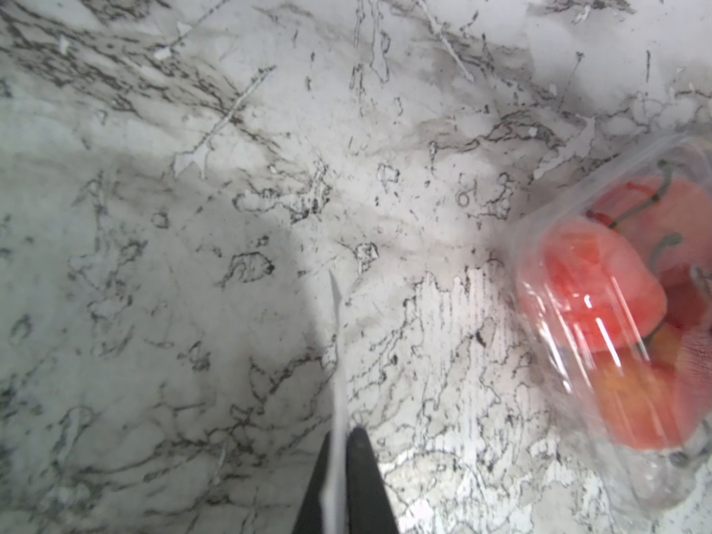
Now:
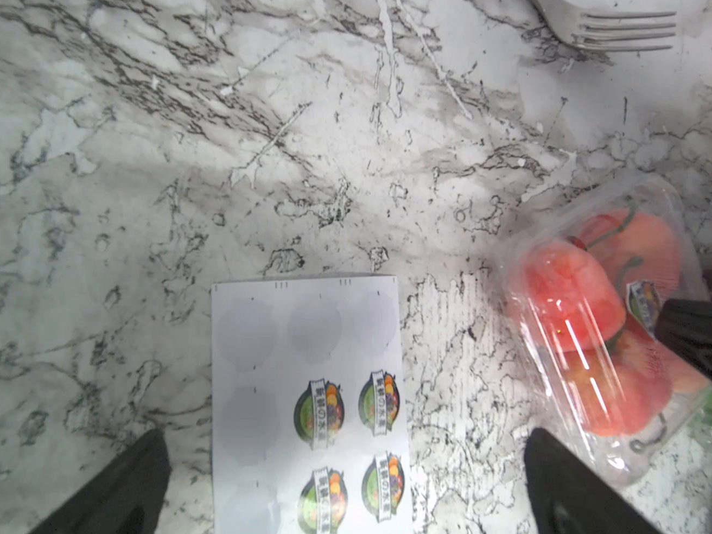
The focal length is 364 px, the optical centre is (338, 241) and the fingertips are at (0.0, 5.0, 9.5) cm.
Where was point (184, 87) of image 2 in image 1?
[105, 50]
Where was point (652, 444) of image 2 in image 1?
[697, 457]
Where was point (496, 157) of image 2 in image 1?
[503, 126]
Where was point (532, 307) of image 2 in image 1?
[553, 304]
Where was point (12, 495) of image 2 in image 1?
out of view
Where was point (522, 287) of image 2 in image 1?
[540, 280]
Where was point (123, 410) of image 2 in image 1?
[44, 473]
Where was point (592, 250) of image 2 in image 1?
[622, 228]
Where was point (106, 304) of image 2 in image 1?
[12, 340]
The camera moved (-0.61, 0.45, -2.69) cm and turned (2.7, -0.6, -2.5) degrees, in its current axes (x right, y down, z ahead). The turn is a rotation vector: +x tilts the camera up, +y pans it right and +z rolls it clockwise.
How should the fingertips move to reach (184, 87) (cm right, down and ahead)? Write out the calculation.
Match in image 1: (105, 50)
Lens distortion: small
With the camera's turn undone = (105, 50) rotated by (-2.7, 0.6, 2.5) degrees = (124, 63)
Shift in x = 124 - 184 = -60 px
Pixels from centre = 124 - 338 = -214 px
Depth = (focal length × move right - pixels from centre × move ahead) / shift = (364 × (-0.61) - (-214) × (-2.69)) / (-60) = (-222.04 - 575.66) / (-60) = -797.7 / (-60) = 13.3 cm
Right of the camera ≈ -5.6 cm
Down from the camera ≈ -5.3 cm
From the fingertips = (right, down, depth) - fingertips = (-5.6, -5.3, 13.3) - (0.0, 5.0, 9.5) = (-5.6, -10.3, 3.8) cm
If I closed now, would that point be between the fingertips? no
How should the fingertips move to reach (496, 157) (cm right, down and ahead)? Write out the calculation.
Match in image 1: (503, 126)
Lens distortion: small
With the camera's turn undone = (503, 126) rotated by (-2.7, 0.6, 2.5) degrees = (510, 151)
Shift in x = 510 - 496 = 14 px
Pixels from centre = 510 - 338 = 172 px
Depth = (focal length × move right - pixels from centre × move ahead) / shift = (364 × (-0.61) - 172 × (-2.69)) / 14 = (-222.04 - (-462.68)) / 14 = 240.64 / 14 = 17.2 cm
Right of the camera ≈ 7.5 cm
Down from the camera ≈ -3.7 cm
From the fingertips = (right, down, depth) - fingertips = (7.5, -3.7, 17.2) - (0.0, 5.0, 9.5) = (7.5, -8.7, 7.7) cm
If I closed now, would that point be between the fingertips? no
